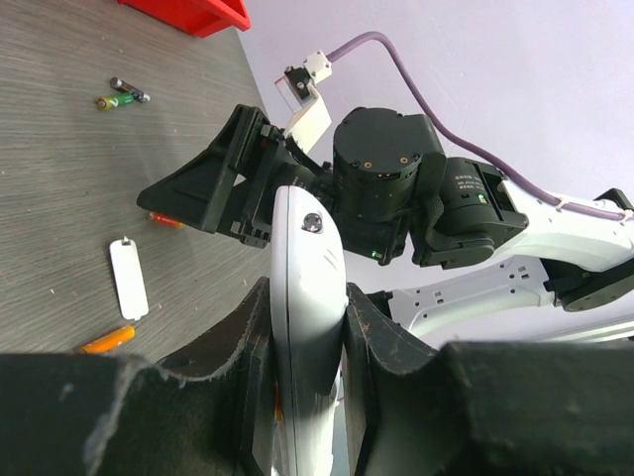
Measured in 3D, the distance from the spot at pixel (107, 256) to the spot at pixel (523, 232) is 13 in.
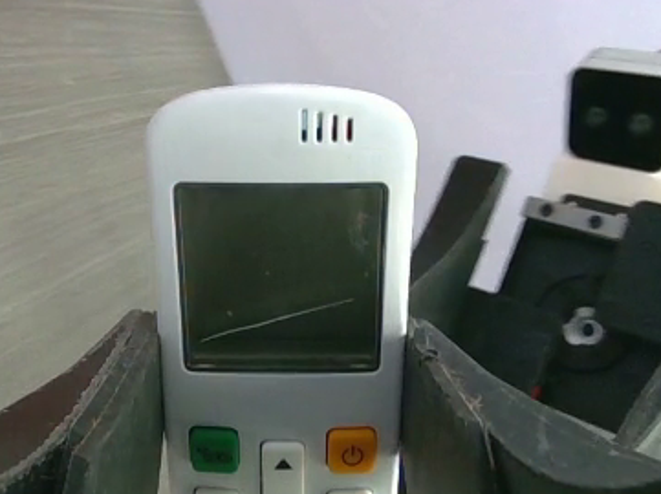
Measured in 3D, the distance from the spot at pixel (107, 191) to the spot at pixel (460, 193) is 11 in.
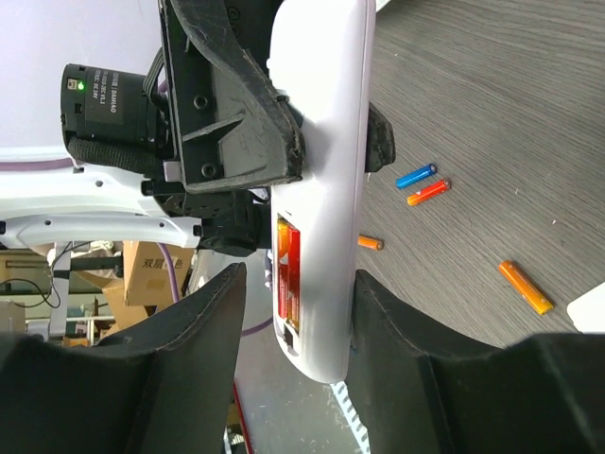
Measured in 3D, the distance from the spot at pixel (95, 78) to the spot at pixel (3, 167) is 6 in.
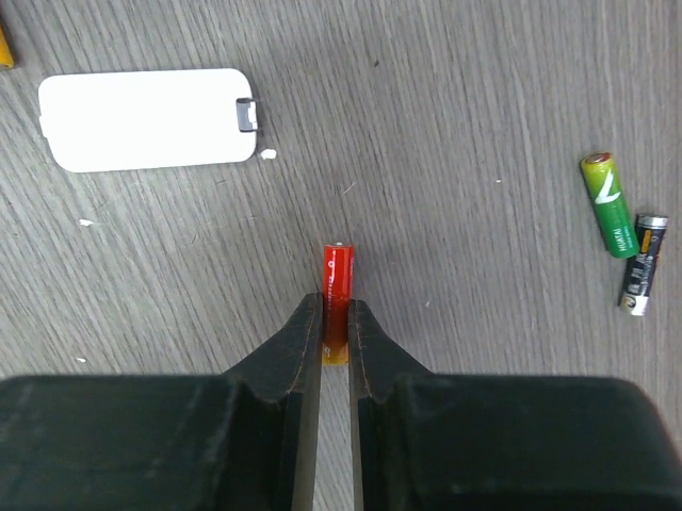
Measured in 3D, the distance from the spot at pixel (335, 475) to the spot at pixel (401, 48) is 7 in.
